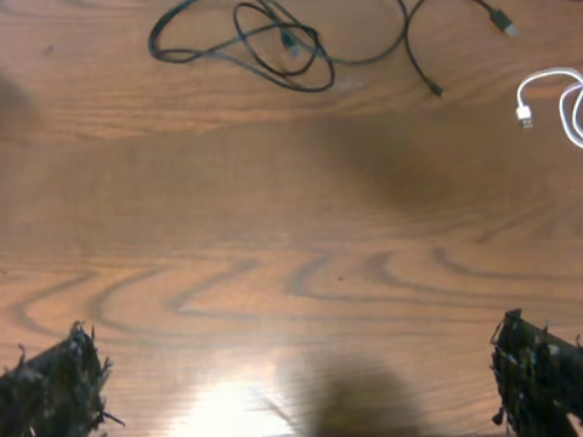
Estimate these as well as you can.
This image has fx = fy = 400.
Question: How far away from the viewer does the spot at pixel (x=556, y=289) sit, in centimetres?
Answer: Somewhere near 43.4 cm.

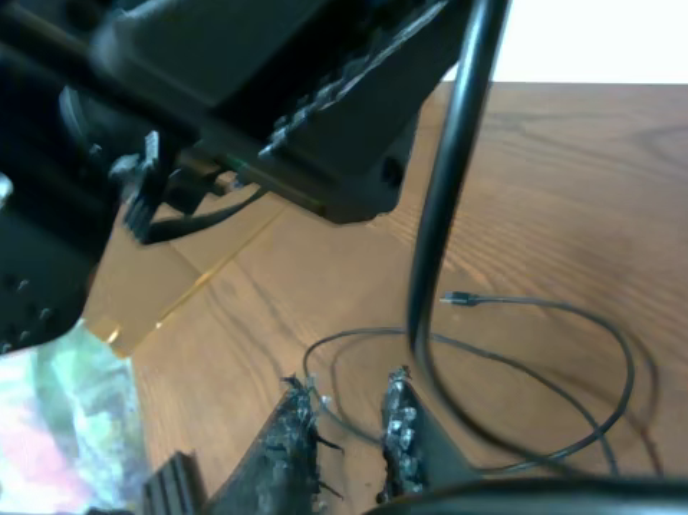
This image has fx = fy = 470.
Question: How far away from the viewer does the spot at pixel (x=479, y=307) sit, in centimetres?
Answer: Somewhere near 49.2 cm.

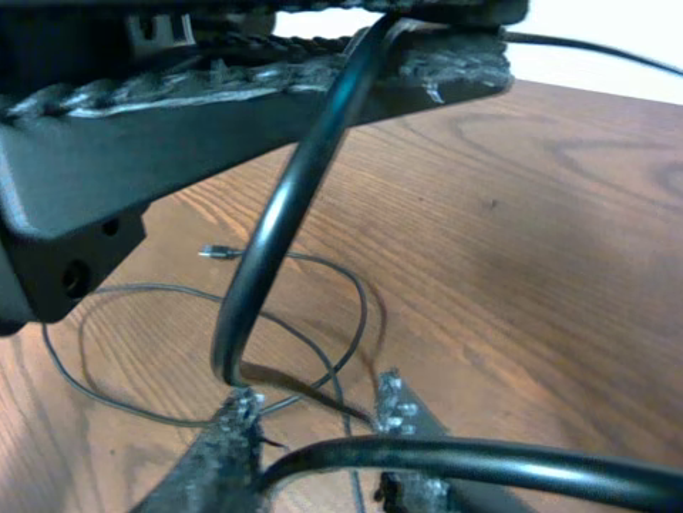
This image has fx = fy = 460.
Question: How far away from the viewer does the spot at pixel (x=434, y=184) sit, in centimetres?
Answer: Somewhere near 47.8 cm.

